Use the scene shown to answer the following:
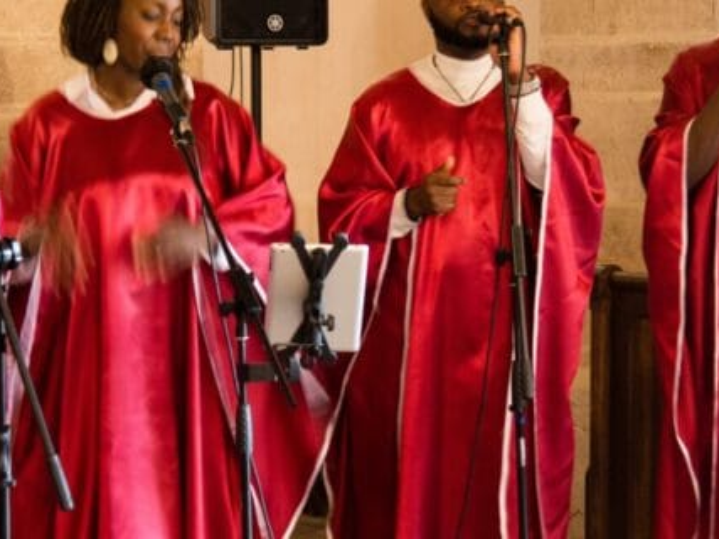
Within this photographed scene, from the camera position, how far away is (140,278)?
200 inches

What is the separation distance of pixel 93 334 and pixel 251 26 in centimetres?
108

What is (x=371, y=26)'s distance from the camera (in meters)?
7.03

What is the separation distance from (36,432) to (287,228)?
0.75 m

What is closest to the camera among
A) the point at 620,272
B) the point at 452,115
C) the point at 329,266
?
the point at 329,266

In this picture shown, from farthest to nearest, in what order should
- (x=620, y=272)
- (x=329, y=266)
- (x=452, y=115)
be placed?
(x=620, y=272) > (x=452, y=115) > (x=329, y=266)

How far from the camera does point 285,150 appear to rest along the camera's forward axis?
711cm

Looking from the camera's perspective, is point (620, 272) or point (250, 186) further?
point (620, 272)

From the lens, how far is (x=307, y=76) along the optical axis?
708 cm

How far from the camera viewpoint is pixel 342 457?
5609mm

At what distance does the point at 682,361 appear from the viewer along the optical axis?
5.42 m

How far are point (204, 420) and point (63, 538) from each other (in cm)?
42

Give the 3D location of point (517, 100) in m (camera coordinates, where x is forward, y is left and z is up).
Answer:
(5.19, -0.36, 0.39)

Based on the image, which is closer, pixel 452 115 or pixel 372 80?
pixel 452 115

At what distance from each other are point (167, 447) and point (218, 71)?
6.67ft

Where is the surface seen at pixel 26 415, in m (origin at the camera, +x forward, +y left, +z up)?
(5.19, 0.77, -0.34)

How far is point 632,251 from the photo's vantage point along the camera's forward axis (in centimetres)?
652

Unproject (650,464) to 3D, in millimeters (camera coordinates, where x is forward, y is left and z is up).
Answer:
(6325, -803, -537)

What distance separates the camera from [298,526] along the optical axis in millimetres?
6962

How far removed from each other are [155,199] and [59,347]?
0.43 metres

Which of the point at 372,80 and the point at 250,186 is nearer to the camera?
the point at 250,186

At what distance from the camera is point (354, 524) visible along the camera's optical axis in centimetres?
565

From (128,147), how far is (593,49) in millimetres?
1919
